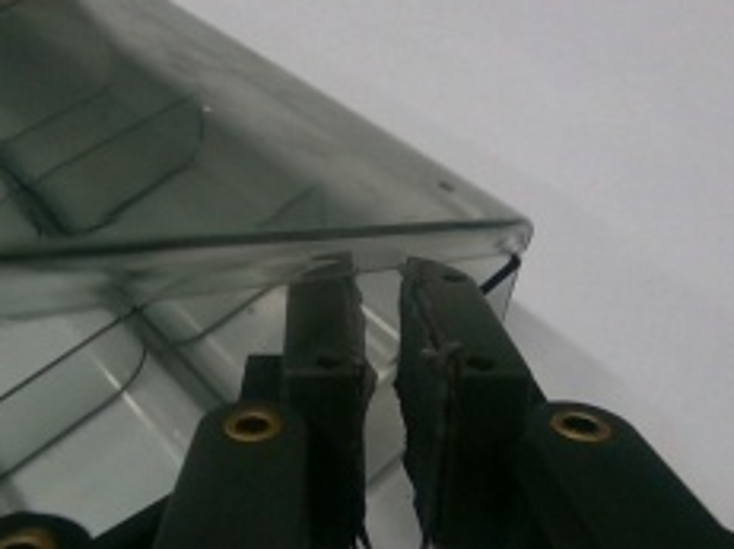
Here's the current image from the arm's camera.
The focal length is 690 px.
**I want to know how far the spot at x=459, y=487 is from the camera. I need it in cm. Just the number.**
8.0

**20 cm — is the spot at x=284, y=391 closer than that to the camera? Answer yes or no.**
Yes

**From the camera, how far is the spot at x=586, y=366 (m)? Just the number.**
0.182

